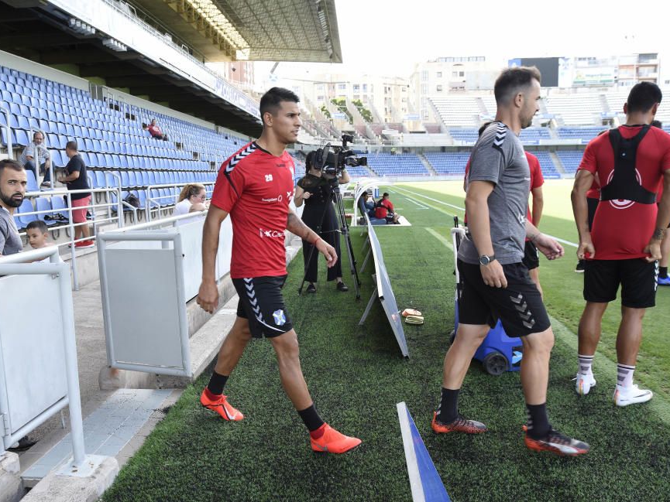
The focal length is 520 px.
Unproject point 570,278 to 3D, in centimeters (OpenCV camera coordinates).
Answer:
(303, 36, 685)

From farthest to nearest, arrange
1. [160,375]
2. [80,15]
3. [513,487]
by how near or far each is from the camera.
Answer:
[80,15] > [160,375] > [513,487]

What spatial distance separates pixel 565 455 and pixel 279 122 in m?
2.17

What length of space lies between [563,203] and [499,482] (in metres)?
19.9

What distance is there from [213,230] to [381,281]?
1.57m

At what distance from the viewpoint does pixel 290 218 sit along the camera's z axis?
308cm

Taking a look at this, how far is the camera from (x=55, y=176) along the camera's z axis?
31.2 ft

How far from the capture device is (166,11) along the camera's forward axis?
25023mm

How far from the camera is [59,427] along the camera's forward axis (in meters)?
2.95

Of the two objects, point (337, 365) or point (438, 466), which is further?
point (337, 365)

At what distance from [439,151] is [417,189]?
36.6 metres

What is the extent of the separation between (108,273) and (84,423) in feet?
2.90

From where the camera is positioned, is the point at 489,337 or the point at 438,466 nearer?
the point at 438,466

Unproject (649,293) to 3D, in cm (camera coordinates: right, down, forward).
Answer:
(184, 25, 313)

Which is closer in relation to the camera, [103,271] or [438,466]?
[438,466]

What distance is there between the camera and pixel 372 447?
2.67m

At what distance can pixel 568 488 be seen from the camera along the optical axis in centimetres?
233

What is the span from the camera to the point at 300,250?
963cm

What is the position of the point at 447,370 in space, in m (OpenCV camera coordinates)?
(0.60, 0.64, 2.82)

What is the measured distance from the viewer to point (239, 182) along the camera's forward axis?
259 centimetres

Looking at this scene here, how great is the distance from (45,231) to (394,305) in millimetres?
2994

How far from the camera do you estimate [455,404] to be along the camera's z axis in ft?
9.22

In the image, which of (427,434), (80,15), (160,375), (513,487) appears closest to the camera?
(513,487)
